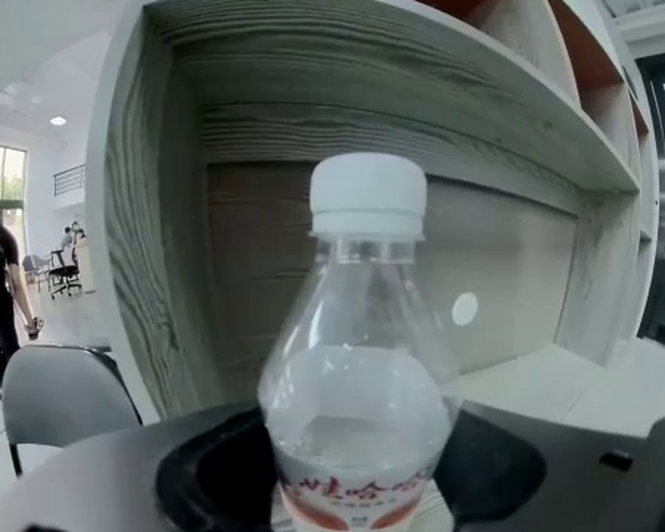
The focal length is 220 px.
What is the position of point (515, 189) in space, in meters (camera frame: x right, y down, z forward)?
(0.240, -0.111, 0.238)

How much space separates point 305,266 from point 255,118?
0.462 ft

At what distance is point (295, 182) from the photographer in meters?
0.199

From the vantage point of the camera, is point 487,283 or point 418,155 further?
point 487,283

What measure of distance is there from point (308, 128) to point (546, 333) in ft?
1.690

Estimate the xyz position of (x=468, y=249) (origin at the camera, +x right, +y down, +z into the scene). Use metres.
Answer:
(0.164, -0.023, 0.243)

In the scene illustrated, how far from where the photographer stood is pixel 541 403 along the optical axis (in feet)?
0.617

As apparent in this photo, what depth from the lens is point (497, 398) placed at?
0.714 ft

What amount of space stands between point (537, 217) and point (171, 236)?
440 mm

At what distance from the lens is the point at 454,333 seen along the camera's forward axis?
0.852 feet

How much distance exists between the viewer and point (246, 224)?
19.8 cm

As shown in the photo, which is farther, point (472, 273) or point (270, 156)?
point (472, 273)

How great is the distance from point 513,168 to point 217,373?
1.400 ft

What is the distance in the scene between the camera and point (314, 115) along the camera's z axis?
18.4 centimetres

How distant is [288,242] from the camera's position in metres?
0.207

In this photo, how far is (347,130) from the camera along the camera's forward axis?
0.193 metres

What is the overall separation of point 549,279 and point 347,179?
0.433m

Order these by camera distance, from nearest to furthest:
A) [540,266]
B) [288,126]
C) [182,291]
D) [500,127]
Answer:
1. [182,291]
2. [288,126]
3. [500,127]
4. [540,266]

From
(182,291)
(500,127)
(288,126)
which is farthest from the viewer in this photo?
(500,127)

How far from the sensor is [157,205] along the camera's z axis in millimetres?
124

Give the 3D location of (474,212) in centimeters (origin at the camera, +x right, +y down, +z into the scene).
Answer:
(16.8, -6.8, 23.6)

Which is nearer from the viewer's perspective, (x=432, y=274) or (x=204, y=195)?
(x=204, y=195)

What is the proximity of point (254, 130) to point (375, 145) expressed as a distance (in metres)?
0.109
